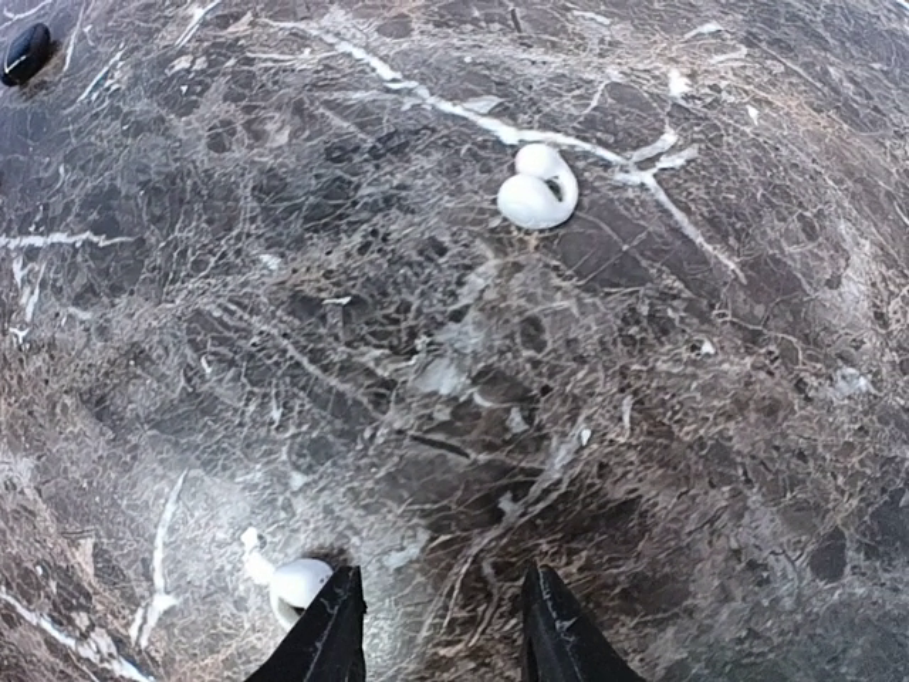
Move the jaws to point at the white C-shaped earbud at 526,199: how far each way?
Answer: 0.024 m right; 0.066 m up
Would the white C-shaped earbud at 526,199 remain out ahead of the end effector after it moves 0.11 m forward?
Answer: no
